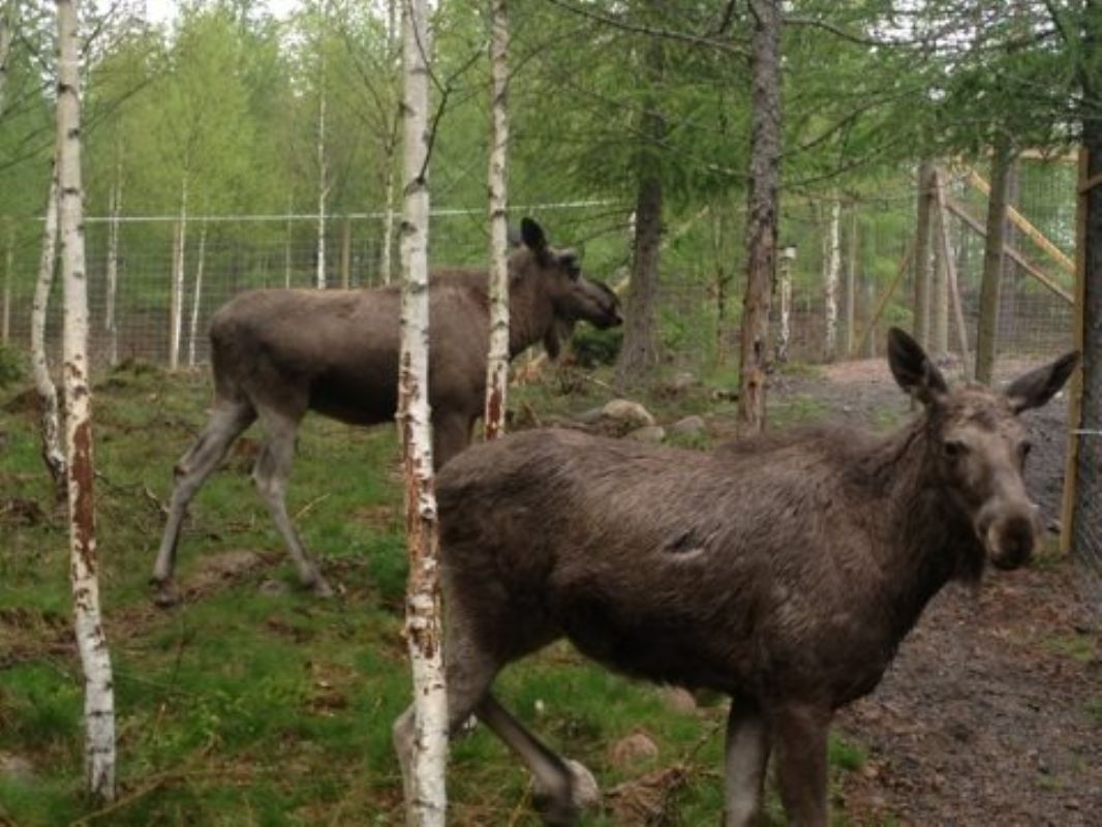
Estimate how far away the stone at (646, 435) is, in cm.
1246.1
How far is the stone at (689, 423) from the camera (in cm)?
1303.9
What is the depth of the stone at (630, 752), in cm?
622.3
